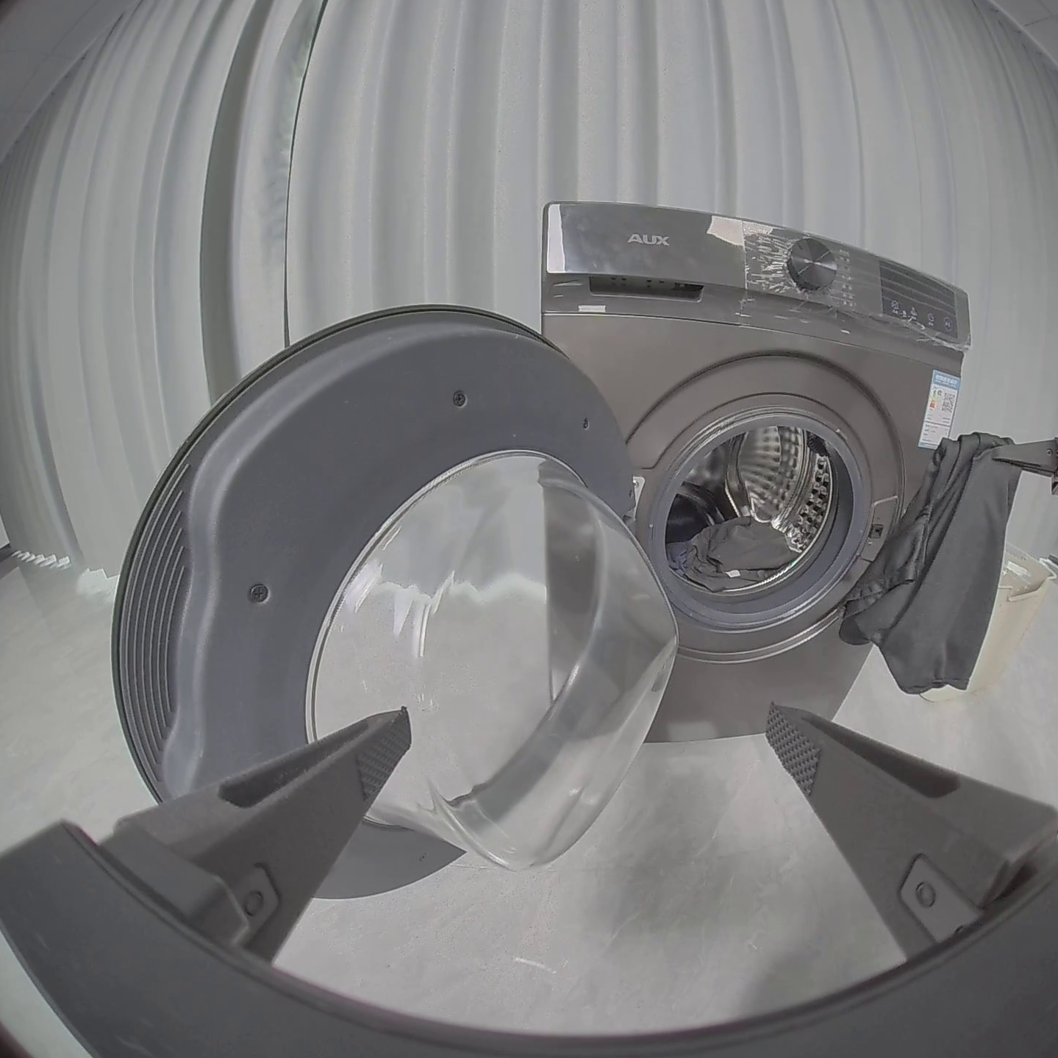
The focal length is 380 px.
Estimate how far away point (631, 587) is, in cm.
28.9
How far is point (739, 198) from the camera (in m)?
0.742
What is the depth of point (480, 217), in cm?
73.2
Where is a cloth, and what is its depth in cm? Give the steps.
Location: (735, 552)
Edge pixels: (720, 523), (740, 584)
Apparent size = sqrt((740 - 720)^2 + (584 - 523)^2) = 64 px
Real size ≈ 11.0 cm
Depth = focal length * real size / apparent size = 380 * 11.0 / 64 = 65.3 cm
